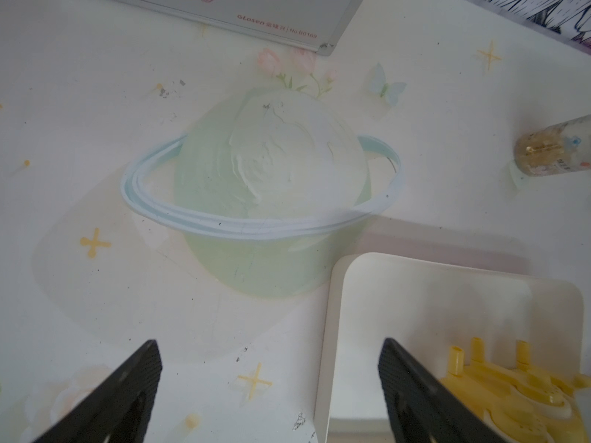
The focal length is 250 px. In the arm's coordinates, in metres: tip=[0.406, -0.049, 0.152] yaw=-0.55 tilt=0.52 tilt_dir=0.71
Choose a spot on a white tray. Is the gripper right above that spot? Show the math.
White tray: pixel (432, 305)
Going straight down, the gripper lands at: (248, 275)
Offset right in the picture: about 0.197 m
Offset up in the picture: about -0.039 m
Picture right, in the arm's axes = (cos(yaw), sin(yaw)) = (cos(-0.55), sin(-0.55)) = (0.853, -0.523)
Picture up, in the arm's axes = (-sin(yaw), cos(yaw)) = (0.523, 0.853)
Move = offset right * picture right + offset up * picture up = 0.197 * (0.853, -0.523) + (-0.039) * (0.523, 0.853) = (0.148, -0.136) m
Goal = tip + move = (0.406, -0.049) + (0.148, -0.136) = (0.554, -0.185) m
Distance to move = sqrt(0.148^2 + (-0.136)^2) = 0.201 m
Lined up (within 0.02 m)? 0.201 >= 0.02, so no
